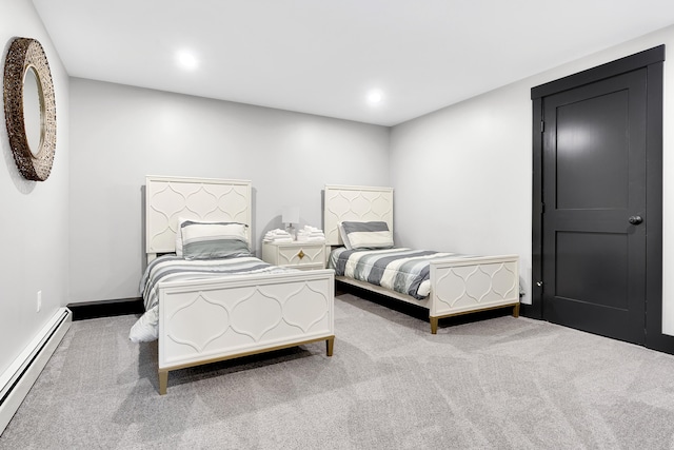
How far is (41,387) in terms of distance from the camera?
2.19 meters

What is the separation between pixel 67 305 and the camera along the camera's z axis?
369cm

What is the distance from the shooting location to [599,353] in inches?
109

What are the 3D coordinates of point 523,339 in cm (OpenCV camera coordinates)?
(156, 96, 308)

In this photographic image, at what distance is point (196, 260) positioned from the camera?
3543 millimetres

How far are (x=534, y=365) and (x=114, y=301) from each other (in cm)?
394

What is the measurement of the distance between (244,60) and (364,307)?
9.33ft

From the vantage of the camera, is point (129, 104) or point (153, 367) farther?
point (129, 104)

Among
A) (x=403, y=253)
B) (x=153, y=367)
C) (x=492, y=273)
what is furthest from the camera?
(x=403, y=253)

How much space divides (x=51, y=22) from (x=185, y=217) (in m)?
2.04

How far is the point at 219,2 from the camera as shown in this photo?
97.7 inches

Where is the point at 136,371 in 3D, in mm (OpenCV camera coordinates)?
(-1319, 963, 2430)

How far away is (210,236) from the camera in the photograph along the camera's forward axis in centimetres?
381

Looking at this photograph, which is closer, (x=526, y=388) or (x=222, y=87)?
(x=526, y=388)

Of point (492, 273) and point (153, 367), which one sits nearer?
point (153, 367)

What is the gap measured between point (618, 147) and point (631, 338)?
157 cm

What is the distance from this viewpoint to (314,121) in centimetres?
511

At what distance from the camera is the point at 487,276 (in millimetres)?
3535

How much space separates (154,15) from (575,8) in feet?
9.70

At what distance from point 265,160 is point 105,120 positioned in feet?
5.80

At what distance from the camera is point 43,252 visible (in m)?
2.78

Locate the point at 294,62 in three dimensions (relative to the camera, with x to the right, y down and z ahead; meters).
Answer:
(-0.40, -1.51, 3.44)

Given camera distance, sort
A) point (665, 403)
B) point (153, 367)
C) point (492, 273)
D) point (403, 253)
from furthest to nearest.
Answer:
1. point (403, 253)
2. point (492, 273)
3. point (153, 367)
4. point (665, 403)
